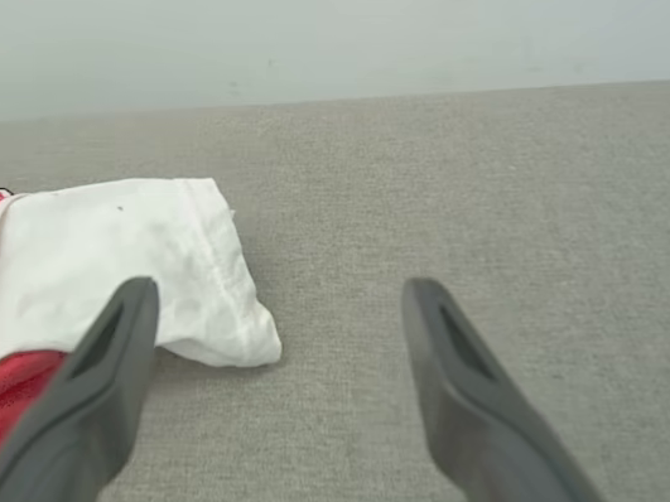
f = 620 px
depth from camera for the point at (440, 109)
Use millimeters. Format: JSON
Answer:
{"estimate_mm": 413}
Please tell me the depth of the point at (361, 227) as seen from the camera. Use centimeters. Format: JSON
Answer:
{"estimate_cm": 30.0}
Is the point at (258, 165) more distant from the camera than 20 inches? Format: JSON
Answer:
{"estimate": false}
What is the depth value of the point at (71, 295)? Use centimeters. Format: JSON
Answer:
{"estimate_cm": 21.2}
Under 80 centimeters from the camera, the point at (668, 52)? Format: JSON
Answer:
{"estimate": true}
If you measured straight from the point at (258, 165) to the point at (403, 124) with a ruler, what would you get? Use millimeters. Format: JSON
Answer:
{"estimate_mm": 100}
